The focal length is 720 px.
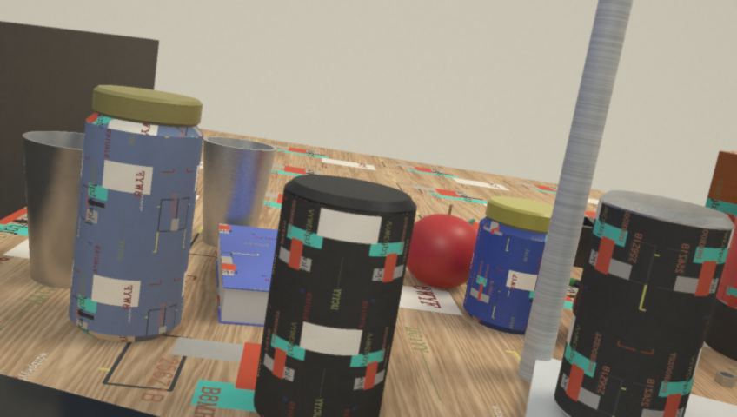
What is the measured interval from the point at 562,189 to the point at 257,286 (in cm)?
20.9

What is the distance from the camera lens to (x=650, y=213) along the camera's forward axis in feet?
1.136

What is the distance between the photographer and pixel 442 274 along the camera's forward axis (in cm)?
61.7

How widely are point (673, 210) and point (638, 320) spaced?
5.6 cm

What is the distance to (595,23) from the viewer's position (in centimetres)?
43.2

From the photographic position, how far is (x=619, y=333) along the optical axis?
357mm

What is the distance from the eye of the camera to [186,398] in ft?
1.222

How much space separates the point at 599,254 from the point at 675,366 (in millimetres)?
65

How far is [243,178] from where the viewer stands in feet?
2.092

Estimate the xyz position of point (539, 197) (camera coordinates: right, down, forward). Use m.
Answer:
(0.314, -0.020, 1.329)

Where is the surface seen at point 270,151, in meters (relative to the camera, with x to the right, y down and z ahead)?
(-0.088, -0.051, 0.647)

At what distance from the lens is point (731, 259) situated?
594 mm

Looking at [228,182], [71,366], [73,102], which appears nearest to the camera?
[71,366]

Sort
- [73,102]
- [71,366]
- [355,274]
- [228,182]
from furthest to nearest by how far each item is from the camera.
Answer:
[73,102], [228,182], [71,366], [355,274]

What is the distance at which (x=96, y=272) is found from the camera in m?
0.413

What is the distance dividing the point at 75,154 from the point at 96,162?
0.073 m

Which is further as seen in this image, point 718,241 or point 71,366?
point 71,366

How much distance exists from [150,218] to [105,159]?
4.1cm

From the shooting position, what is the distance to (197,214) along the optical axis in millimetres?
768

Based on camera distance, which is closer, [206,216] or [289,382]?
[289,382]

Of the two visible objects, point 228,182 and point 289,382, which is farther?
point 228,182

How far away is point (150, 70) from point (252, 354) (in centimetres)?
112.2

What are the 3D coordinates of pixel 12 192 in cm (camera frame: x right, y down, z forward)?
(-40.0, -1.8, 81.2)
